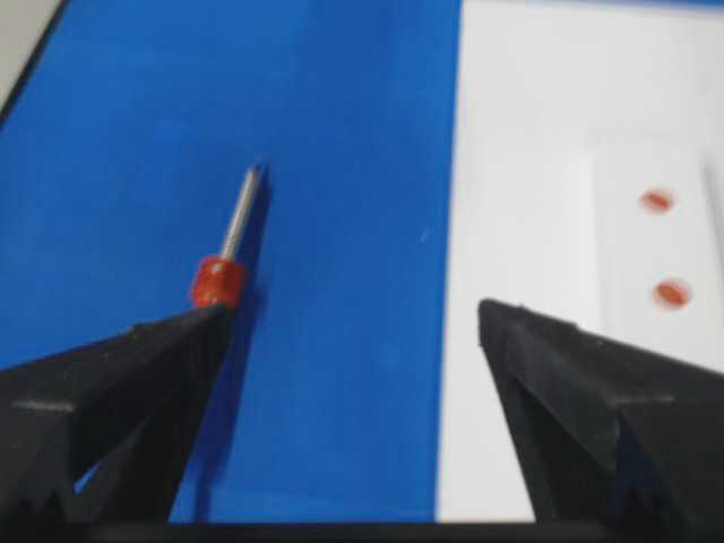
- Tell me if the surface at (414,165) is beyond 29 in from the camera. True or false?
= False
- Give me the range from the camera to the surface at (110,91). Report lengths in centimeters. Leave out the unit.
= 49.4
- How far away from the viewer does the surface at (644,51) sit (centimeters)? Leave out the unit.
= 50.5
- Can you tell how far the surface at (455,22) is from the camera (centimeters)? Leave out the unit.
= 52.8
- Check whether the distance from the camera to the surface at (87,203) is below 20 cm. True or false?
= False
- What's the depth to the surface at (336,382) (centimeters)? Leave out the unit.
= 37.0
